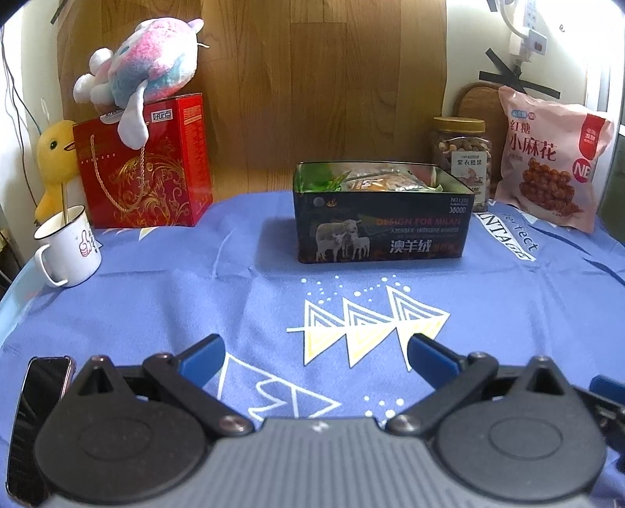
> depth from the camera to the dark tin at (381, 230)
about 0.307 meters
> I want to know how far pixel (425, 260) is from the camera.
about 0.330 meters
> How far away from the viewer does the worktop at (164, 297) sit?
about 0.276 meters
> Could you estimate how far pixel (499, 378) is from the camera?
about 0.078 meters
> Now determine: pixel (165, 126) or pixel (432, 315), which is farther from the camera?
pixel (165, 126)
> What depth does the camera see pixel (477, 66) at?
about 0.381 meters
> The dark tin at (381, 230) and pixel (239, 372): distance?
about 0.201 meters
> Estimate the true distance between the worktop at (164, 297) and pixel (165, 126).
about 0.233 meters
